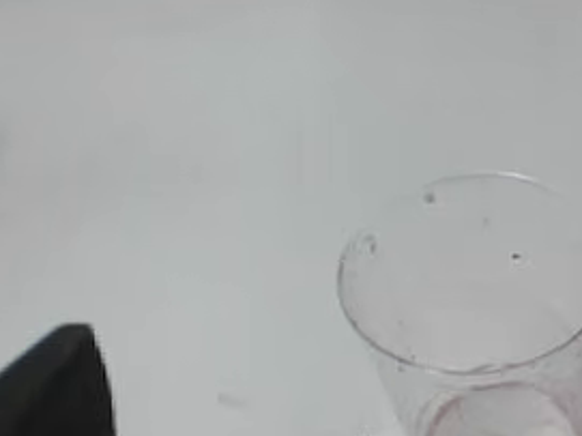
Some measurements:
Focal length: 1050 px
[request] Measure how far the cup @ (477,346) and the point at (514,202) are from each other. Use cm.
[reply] As the crow flies, the cup @ (477,346) to the point at (514,202) is 8.0 centimetres.
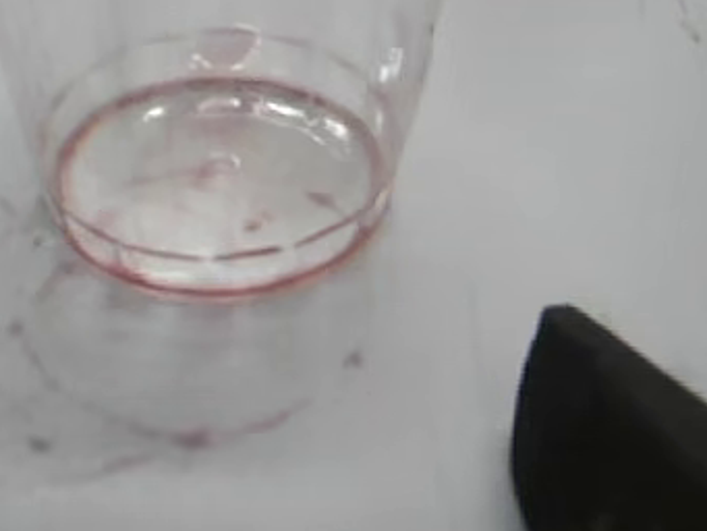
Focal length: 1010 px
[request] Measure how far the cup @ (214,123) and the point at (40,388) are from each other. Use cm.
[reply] As the crow flies, the cup @ (214,123) to the point at (40,388) is 5.3 centimetres.
